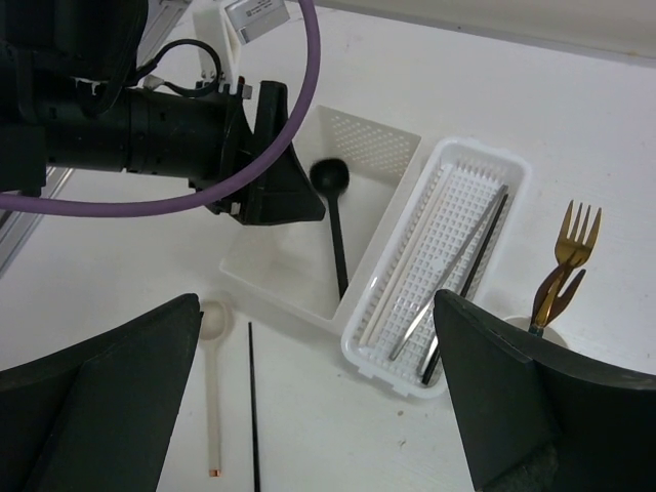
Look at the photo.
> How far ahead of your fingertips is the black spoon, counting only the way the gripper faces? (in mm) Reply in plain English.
Looks like 277 millimetres.
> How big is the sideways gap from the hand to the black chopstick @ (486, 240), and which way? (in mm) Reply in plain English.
Should be 174 millimetres to the right.
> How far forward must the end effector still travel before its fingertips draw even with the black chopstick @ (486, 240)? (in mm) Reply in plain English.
The black chopstick @ (486, 240) is 203 millimetres ahead.
